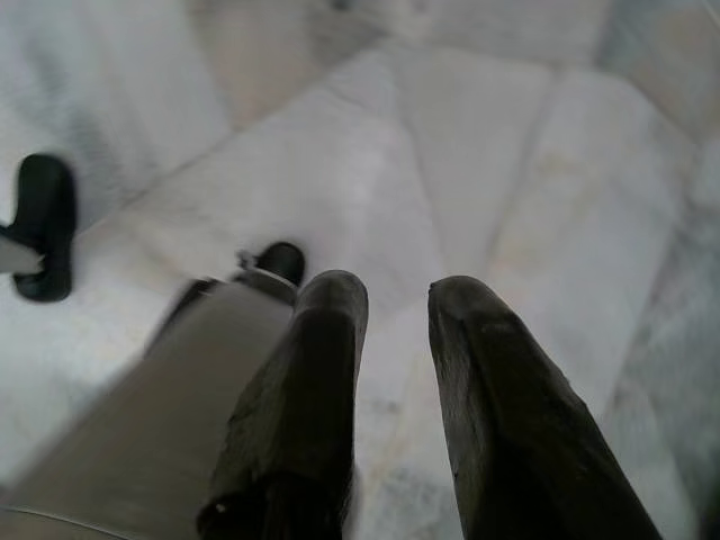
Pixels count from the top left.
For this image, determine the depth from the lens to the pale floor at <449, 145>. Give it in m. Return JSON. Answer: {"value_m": 0.628}
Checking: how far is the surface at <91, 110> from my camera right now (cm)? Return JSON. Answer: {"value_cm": 58.8}
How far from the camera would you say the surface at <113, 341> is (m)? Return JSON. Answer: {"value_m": 0.643}
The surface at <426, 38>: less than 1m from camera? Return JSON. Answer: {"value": true}
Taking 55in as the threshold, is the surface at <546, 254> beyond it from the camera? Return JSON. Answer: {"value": false}
